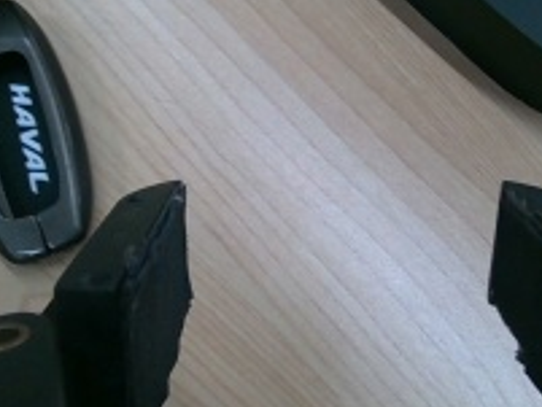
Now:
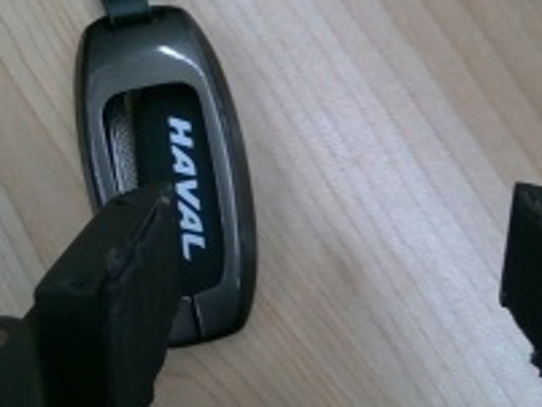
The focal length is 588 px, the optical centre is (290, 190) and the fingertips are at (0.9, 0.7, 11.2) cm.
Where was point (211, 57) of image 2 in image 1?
[38, 32]
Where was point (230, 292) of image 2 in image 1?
[68, 211]
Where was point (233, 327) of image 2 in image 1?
[75, 240]
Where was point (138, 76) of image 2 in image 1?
out of view
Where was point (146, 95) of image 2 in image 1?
out of view
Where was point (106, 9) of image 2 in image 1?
out of view
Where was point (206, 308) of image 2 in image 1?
[48, 226]
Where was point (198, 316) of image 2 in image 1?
[44, 233]
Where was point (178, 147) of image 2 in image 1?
[19, 106]
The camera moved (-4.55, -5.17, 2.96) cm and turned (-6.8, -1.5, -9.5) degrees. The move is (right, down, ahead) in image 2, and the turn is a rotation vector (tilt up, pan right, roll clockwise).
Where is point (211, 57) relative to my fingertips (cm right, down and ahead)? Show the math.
In image 1: (38, 32)
Lens distortion: small
Without the rotation = (38, 32) rotated by (6.8, 1.5, 9.5) degrees = (82, -84)
Parallax in y = -84 - 57 = -141 px
Pixels from centre = -84 - 190 = -274 px
Depth = (focal length * move down - pixels from centre * move ahead) / parallax = (588 * (-5.17) - (-274) * 2.96) / (-141) = (-3039.96 - (-811.04)) / (-141) = -2228.92 / (-141) = 15.8 cm
Right of the camera = (x - centre x) * depth / focal length = (211 - 290) * 15.8 / 588 = -2.1 cm
Down from the camera = (y - centre y) * depth / focal length = (57 - 190) * 15.8 / 588 = -3.6 cm
Offset = (right, down, depth) - fingertips = (-2.1, -3.6, 15.8) - (0.9, 0.7, 11.2) = (-3.0, -4.3, 4.6) cm
Would closing now pinch that exact spot? no
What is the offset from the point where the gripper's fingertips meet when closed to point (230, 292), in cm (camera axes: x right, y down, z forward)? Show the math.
In image 1: (68, 211)
Lens distortion: small
Without the rotation = (68, 211) rotated by (6.8, 1.5, 9.5) degrees = (89, 106)
Parallax in y = 106 - 292 = -186 px
Pixels from centre = 106 - 190 = -84 px
Depth = (focal length * move down - pixels from centre * move ahead) / parallax = (588 * (-5.17) - (-84) * 2.96) / (-186) = (-3039.96 - (-248.64)) / (-186) = -2791.32 / (-186) = 15.0 cm
Right of the camera = (x - centre x) * depth / focal length = (230 - 290) * 15.0 / 588 = -1.5 cm
Down from the camera = (y - centre y) * depth / focal length = (292 - 190) * 15.0 / 588 = 2.6 cm
Offset = (right, down, depth) - fingertips = (-1.5, 2.6, 15.0) - (0.9, 0.7, 11.2) = (-2.4, 1.9, 3.8) cm
Would closing now pinch that exact spot? no
